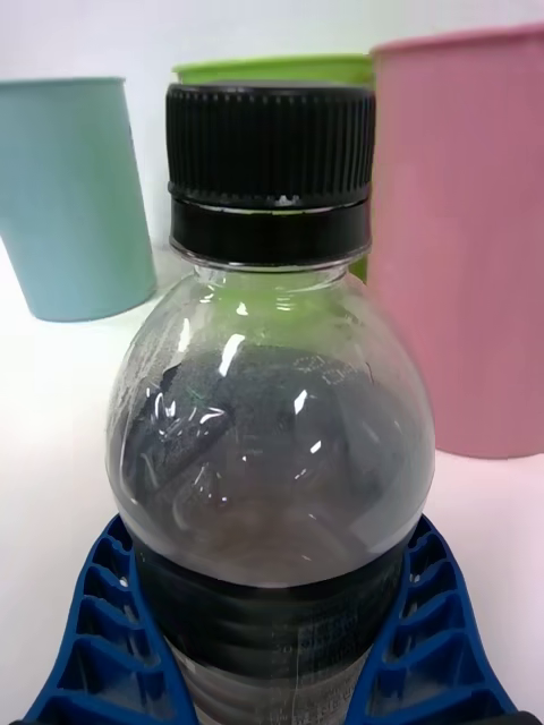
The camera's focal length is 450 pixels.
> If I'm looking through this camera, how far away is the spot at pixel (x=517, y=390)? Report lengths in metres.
0.25 metres
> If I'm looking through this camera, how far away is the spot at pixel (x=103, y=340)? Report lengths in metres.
0.45 metres
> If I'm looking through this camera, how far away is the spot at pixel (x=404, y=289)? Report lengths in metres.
0.26 metres
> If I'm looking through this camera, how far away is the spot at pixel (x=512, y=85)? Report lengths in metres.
0.18 metres
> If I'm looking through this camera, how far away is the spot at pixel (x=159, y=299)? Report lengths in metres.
0.53 metres
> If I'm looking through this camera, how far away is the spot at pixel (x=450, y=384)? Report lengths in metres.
0.26 metres
